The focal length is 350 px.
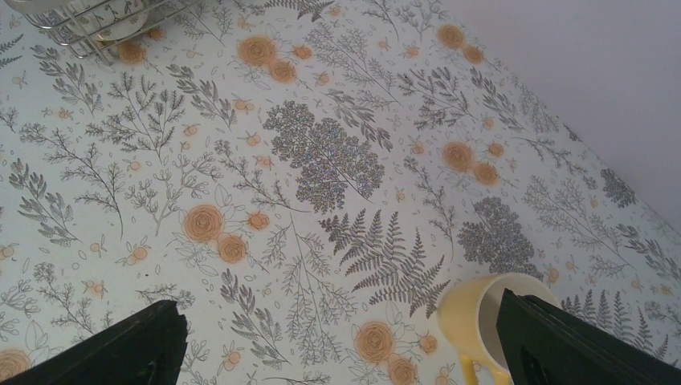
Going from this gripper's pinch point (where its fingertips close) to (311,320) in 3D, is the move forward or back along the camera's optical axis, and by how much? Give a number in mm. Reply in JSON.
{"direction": "forward", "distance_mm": 252}

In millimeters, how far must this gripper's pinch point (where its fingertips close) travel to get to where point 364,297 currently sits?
277

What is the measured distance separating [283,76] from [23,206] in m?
0.30

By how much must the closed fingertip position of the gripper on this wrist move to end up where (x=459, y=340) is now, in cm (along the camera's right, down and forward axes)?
(10.4, 9.7, 21.4)

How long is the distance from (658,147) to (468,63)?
0.799 ft

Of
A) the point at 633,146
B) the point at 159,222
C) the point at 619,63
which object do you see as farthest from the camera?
the point at 633,146

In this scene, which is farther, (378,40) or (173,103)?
(378,40)

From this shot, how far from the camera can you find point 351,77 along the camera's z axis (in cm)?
43.4

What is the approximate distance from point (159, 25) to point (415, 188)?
0.36 m

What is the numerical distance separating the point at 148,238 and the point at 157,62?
0.675 ft

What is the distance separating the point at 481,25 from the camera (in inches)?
18.52

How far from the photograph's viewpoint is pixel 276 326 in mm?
341

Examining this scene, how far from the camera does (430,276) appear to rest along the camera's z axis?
1.246 feet

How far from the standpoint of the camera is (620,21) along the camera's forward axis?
1.152 feet

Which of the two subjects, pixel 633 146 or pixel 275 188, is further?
pixel 633 146

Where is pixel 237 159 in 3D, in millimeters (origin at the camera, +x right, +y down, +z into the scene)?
(-116, -40, 381)

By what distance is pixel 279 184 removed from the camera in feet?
1.25

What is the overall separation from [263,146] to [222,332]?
0.652 ft

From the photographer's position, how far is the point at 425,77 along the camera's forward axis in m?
0.45

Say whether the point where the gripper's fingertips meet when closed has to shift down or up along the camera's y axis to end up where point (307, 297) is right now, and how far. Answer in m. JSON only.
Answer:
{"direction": "down", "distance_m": 0.070}

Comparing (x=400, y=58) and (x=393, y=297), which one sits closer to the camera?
(x=393, y=297)

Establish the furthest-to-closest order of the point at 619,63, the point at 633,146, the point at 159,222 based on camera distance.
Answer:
the point at 633,146, the point at 619,63, the point at 159,222

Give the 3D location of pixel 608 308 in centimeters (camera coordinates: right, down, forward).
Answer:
(31.4, 13.3, 40.2)

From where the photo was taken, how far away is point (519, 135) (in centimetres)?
45.1

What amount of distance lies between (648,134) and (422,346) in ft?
1.18

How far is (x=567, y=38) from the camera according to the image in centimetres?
39.9

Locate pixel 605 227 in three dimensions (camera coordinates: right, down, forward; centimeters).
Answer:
(33.4, 4.0, 43.3)
